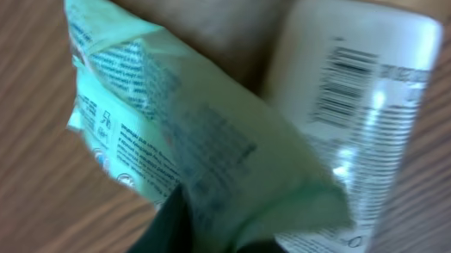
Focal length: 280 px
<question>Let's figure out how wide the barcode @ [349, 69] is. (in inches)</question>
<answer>0.5 in.</answer>
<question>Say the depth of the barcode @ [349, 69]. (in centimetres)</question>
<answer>9.1 cm.</answer>
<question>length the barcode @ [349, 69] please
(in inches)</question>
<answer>1.0 in.</answer>
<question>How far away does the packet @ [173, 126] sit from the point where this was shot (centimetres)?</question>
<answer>8.9 cm.</answer>
